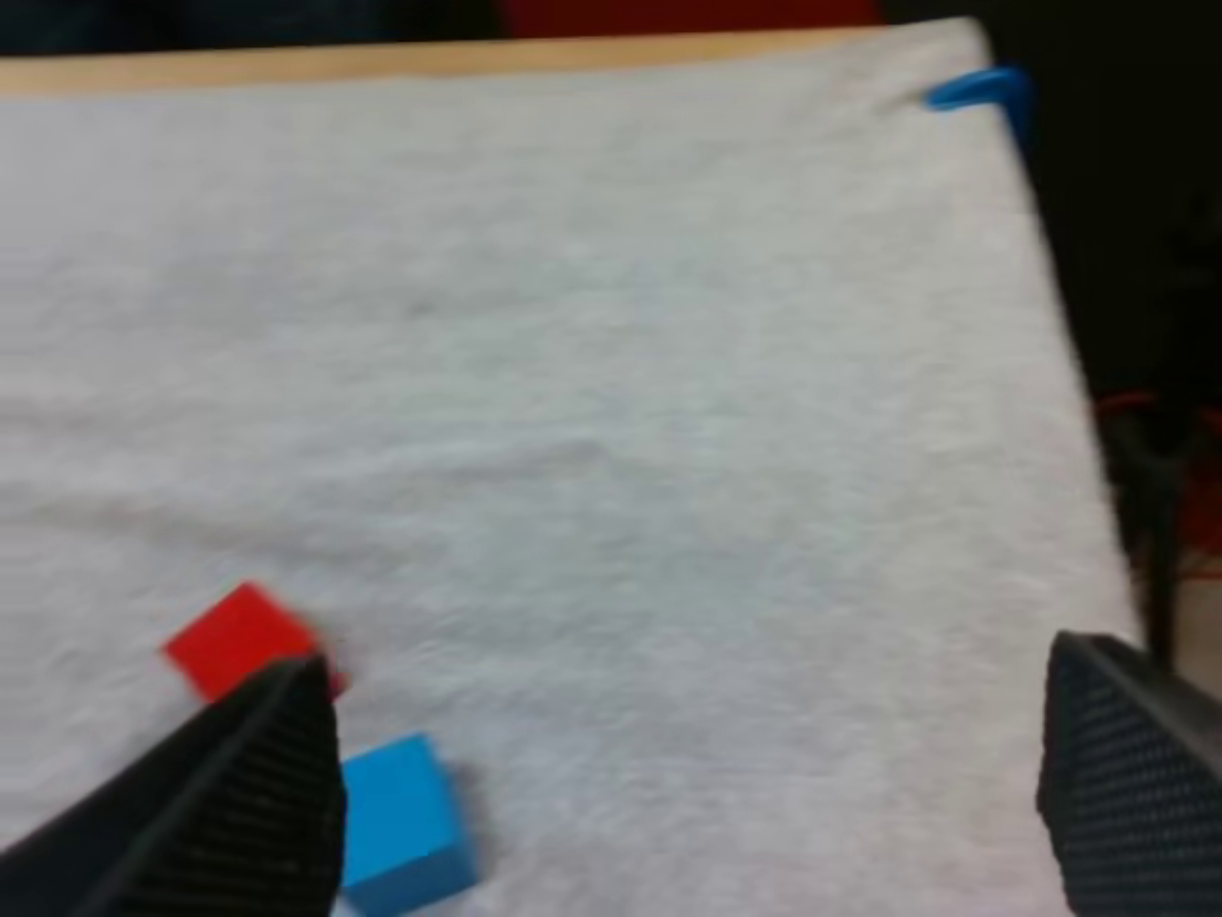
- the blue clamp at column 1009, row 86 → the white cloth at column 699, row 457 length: 29.3 cm
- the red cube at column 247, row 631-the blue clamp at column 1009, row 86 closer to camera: the red cube
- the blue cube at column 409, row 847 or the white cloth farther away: the white cloth
